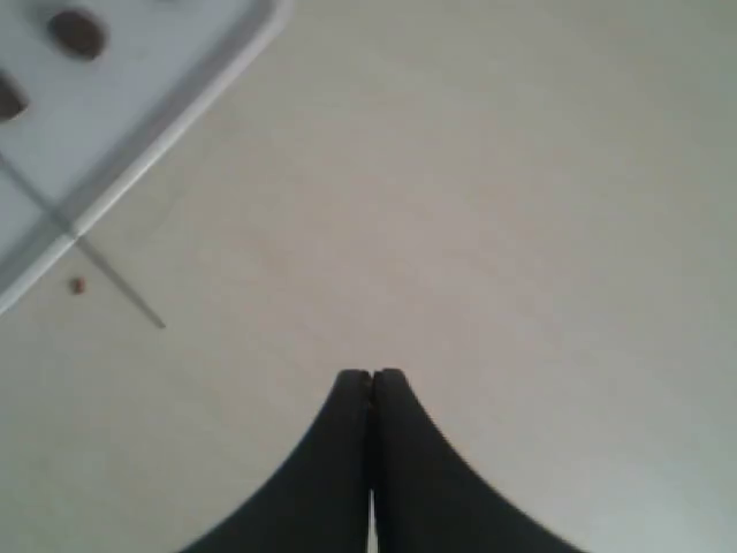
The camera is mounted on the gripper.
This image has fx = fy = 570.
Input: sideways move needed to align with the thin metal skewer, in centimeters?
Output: left 16.2 cm
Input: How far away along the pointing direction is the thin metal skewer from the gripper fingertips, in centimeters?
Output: 16.8 cm
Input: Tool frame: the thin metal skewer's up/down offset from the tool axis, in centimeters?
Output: up 0.9 cm
